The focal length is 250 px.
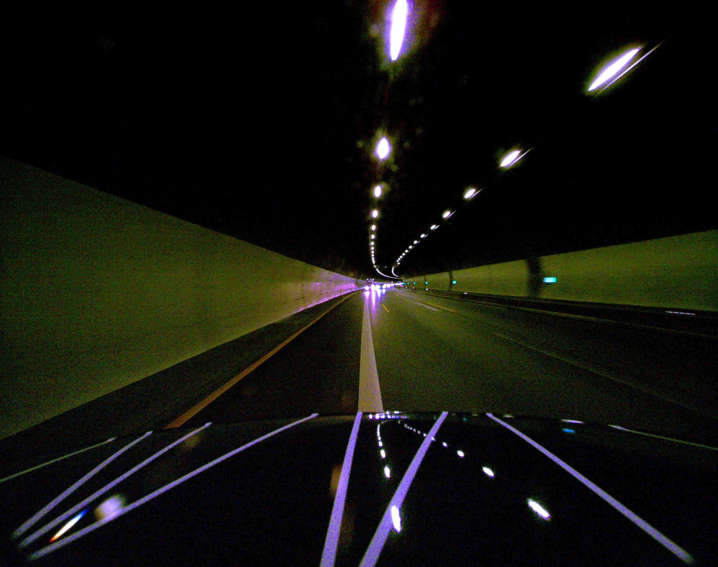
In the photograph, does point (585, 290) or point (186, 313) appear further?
point (585, 290)

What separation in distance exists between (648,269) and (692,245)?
183cm

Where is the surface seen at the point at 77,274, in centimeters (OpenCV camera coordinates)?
(-399, -17, 357)

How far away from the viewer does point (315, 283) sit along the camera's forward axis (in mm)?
20220

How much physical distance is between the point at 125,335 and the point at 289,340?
4.00 meters

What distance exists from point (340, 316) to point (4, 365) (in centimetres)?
1059

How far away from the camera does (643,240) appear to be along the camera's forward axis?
446 inches

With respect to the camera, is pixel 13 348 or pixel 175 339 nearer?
pixel 13 348

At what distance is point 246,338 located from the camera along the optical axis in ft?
26.5

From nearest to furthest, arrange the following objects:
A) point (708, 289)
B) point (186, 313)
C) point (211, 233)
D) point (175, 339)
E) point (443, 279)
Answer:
point (175, 339) → point (186, 313) → point (211, 233) → point (708, 289) → point (443, 279)

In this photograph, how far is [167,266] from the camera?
17.0ft

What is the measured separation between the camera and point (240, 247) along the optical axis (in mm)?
7836

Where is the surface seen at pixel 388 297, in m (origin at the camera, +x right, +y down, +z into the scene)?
(2.84, 1.16, 25.36)

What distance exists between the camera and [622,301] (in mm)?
12313

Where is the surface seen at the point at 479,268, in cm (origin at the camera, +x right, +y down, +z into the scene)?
(1346, -194, 2840)

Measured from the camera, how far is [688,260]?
9966mm

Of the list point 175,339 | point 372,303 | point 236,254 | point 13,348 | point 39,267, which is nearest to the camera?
point 13,348

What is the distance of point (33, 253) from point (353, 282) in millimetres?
56817

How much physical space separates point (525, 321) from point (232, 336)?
994cm

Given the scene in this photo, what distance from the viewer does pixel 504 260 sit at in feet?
74.8

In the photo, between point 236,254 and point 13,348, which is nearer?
point 13,348

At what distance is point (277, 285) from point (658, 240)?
55.0 ft

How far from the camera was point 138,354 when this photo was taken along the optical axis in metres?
4.38
